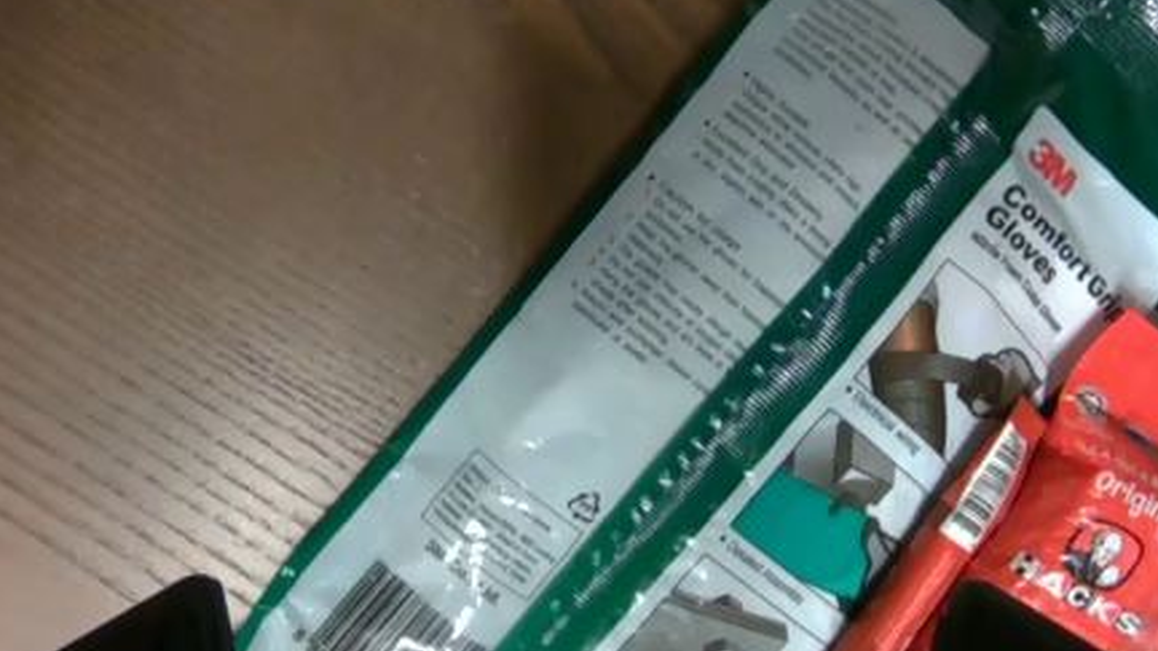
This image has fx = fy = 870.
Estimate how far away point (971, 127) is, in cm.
21.5
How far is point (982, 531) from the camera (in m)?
0.219
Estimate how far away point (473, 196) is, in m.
0.221
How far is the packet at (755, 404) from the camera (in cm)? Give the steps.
Actual size ≈ 11.4 cm
Endpoints: (575, 226), (895, 543)
Apparent size = √((895 − 575)² + (543 − 226)²) = 450 px
Distance = focal length × actual size ÷ apparent size = 870 × 11.4 ÷ 450 = 22.0 cm
